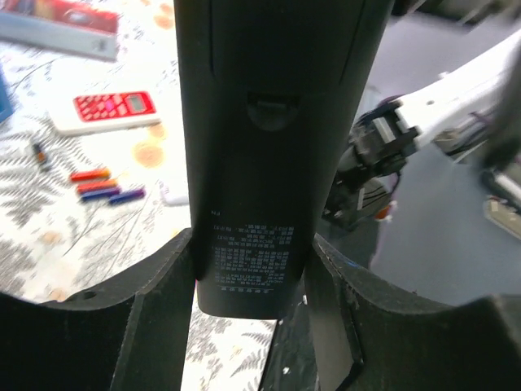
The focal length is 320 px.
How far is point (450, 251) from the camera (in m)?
0.58
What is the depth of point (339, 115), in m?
0.08
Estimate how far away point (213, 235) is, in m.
0.11
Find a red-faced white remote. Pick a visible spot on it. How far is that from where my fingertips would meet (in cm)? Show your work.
Where the fingertips would meet: pixel (251, 237), depth ~ 14.9 cm
Red-faced white remote: pixel (76, 116), depth ~ 38.8 cm
Forward = object depth - fingertip depth = 38.8 - 14.9 = 23.9 cm
Right of the fingertips ~ -21.6 cm
Down from the fingertips ~ -11.9 cm
Distance = sqrt(forward**2 + right**2 + down**2) = sqrt(23.9**2 + (-21.6)**2 + (-11.9)**2) = 34.3 cm
